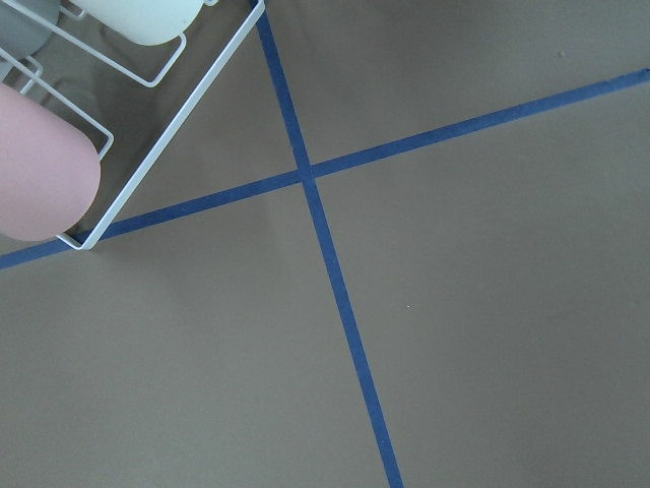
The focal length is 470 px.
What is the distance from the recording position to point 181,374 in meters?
0.348

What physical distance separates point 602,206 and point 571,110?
0.246 ft

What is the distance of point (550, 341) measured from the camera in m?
0.347

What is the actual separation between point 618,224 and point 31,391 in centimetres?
45.1

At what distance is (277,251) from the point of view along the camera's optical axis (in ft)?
1.143

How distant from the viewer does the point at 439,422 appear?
34.8 cm

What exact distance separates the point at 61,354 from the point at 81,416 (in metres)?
0.048

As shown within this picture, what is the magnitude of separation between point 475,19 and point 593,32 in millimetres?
88

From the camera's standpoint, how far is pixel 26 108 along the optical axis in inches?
9.72

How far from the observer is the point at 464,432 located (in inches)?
13.69

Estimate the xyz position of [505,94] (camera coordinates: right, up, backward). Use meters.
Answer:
(0.132, 0.112, -0.348)

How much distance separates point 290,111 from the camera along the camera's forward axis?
349 mm

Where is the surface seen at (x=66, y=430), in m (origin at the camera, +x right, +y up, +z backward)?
(-0.192, -0.136, -0.349)

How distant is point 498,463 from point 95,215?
0.349 metres

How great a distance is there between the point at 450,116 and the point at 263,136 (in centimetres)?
13.8

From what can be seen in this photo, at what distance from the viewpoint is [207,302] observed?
349 millimetres

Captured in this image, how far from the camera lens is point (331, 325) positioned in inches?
13.71

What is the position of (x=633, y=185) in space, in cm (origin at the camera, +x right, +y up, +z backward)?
(22.7, 4.5, -34.7)
